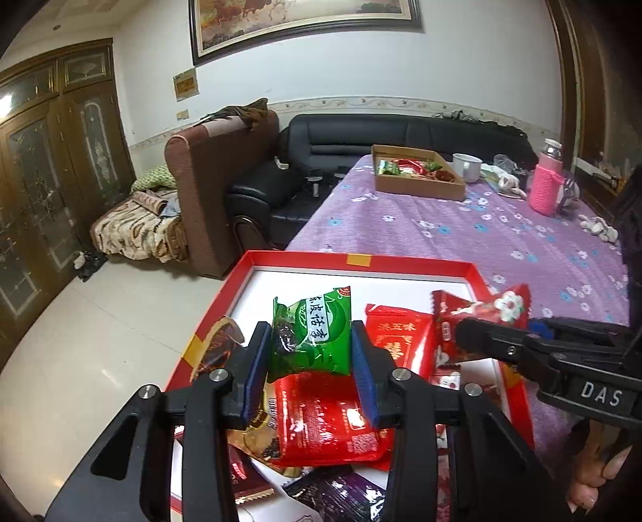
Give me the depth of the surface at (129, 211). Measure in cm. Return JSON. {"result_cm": 170}
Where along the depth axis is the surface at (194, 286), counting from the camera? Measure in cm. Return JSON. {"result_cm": 144}
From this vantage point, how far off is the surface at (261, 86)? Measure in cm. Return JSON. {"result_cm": 156}
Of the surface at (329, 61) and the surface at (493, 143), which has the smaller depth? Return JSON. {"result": "surface at (493, 143)"}
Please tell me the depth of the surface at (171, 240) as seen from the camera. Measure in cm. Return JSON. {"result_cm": 131}
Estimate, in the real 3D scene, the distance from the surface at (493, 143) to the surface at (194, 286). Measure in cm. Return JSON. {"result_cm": 214}
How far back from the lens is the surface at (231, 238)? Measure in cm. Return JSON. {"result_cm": 143}
